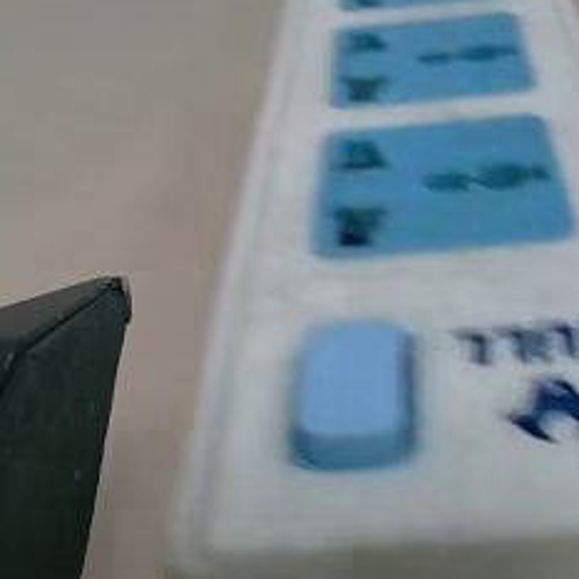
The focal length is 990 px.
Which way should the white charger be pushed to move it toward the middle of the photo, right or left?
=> left
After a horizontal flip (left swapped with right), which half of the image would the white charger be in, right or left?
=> left
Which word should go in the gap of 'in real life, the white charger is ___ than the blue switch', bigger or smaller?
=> bigger
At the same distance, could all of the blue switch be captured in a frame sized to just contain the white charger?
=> yes
